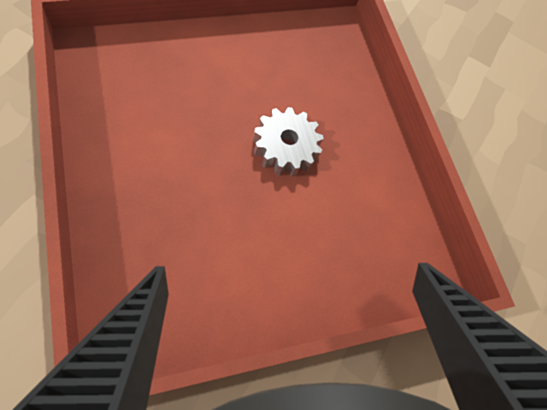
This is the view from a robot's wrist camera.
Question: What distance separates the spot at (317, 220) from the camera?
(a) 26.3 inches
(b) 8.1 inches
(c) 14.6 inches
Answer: (b)

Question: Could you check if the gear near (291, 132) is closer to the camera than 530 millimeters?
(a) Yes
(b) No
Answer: (a)

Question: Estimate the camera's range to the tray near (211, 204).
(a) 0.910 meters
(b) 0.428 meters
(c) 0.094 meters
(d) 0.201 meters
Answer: (d)

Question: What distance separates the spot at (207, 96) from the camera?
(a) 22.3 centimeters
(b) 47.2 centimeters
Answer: (a)

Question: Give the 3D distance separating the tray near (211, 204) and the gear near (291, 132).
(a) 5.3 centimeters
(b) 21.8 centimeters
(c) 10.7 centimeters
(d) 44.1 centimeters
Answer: (a)

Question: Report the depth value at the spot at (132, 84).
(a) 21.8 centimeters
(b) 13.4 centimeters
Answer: (a)

